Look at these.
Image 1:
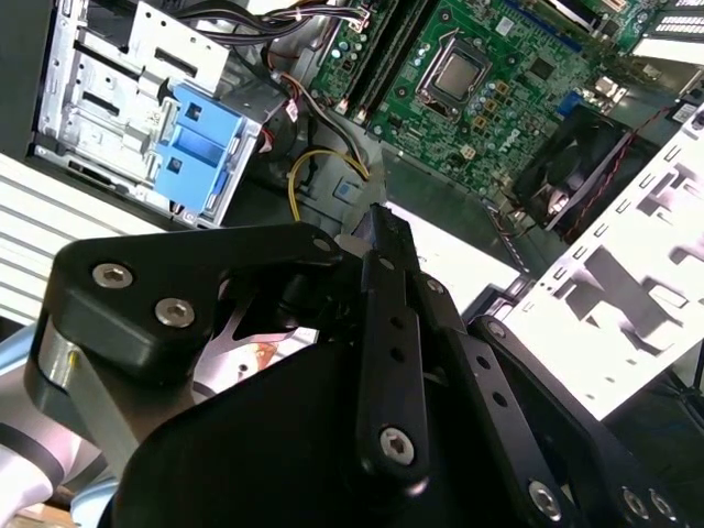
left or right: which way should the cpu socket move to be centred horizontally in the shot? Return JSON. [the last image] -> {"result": "left"}
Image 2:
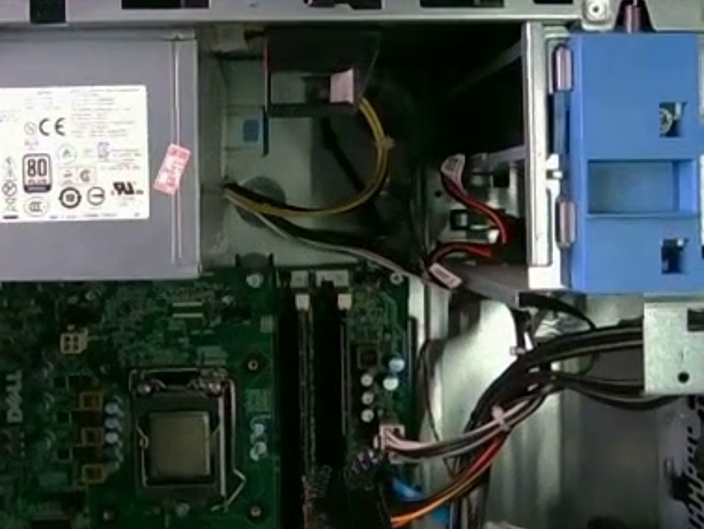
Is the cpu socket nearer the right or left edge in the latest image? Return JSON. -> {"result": "left"}
